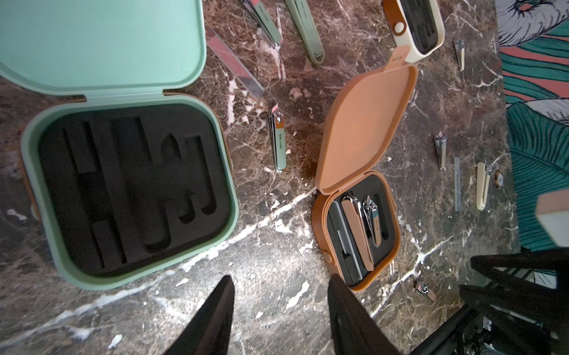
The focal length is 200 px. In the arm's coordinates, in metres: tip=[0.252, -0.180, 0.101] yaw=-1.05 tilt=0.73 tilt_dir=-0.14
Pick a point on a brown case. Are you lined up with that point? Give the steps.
Brown case: at (363, 122)
Spot straight below the gripper: (230, 242)
Error right in the picture ≈ 0.101 m
Error up in the picture ≈ 0.098 m
Picture right, in the arm's axes = (cos(yaw), sin(yaw)) = (cos(-1.05), sin(-1.05)) = (0.498, -0.867)
Picture up, in the arm's axes = (-sin(yaw), cos(yaw)) = (0.867, 0.498)
Move = error right × picture right + error up × picture up = 0.101 × (0.498, -0.867) + 0.098 × (0.867, 0.498) = (0.135, -0.039) m
Target = tip + move = (0.252, -0.180) + (0.135, -0.039) = (0.387, -0.219) m
Distance to move = √(0.135² + (-0.039)²) = 0.141 m
Lined up (within 0.02 m)? 0.141 ≥ 0.02, so no
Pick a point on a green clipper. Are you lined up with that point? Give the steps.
Green clipper: at (278, 141)
Spot straight below the gripper: (230, 242)
Error right in the picture ≈ 0.041 m
Error up in the picture ≈ 0.086 m
Picture right, in the arm's axes = (cos(yaw), sin(yaw)) = (cos(-1.05), sin(-1.05)) = (0.498, -0.867)
Picture up, in the arm's axes = (-sin(yaw), cos(yaw)) = (0.867, 0.498)
Move = error right × picture right + error up × picture up = 0.041 × (0.498, -0.867) + 0.086 × (0.867, 0.498) = (0.095, 0.007) m
Target = tip + move = (0.252, -0.180) + (0.095, 0.007) = (0.347, -0.173) m
Distance to move = √(0.095² + 0.007²) = 0.095 m
Lined up (within 0.02 m)? 0.095 ≥ 0.02, so no
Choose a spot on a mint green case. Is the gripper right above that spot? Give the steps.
Mint green case: at (98, 43)
Spot straight below the gripper: (230, 242)
Error right in the picture ≈ -0.087 m
Error up in the picture ≈ 0.120 m
Picture right, in the arm's axes = (cos(yaw), sin(yaw)) = (cos(-1.05), sin(-1.05)) = (0.498, -0.867)
Picture up, in the arm's axes = (-sin(yaw), cos(yaw)) = (0.867, 0.498)
Move = error right × picture right + error up × picture up = -0.087 × (0.498, -0.867) + 0.120 × (0.867, 0.498) = (0.061, 0.135) m
Target = tip + move = (0.252, -0.180) + (0.061, 0.135) = (0.313, -0.045) m
Distance to move = √(0.061² + 0.135²) = 0.148 m
Lined up (within 0.02 m)? 0.148 ≥ 0.02, so no
